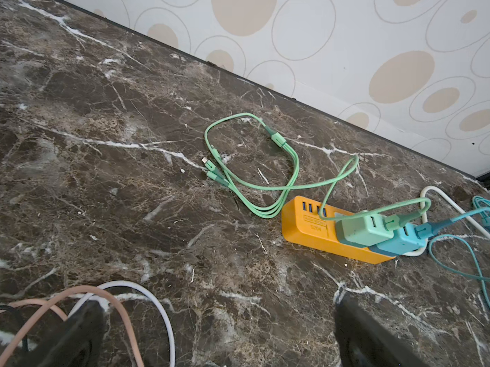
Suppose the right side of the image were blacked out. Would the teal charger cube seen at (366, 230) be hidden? Yes.
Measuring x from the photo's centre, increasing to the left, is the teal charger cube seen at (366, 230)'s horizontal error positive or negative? Negative.
